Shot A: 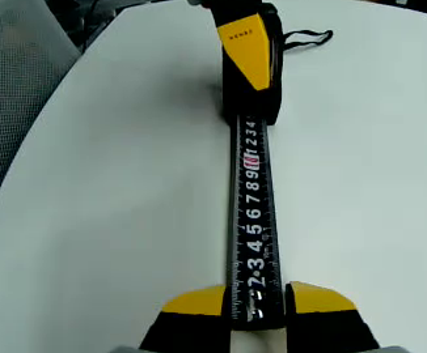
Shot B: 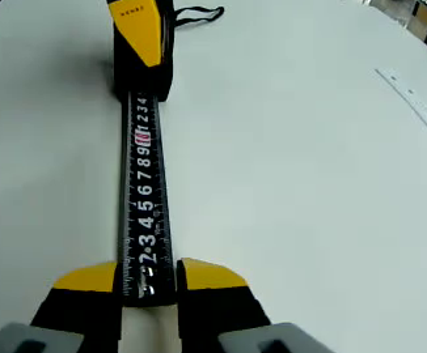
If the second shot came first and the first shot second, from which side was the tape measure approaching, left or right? left
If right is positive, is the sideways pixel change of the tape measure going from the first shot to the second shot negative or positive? negative
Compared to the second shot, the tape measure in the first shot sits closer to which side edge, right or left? right
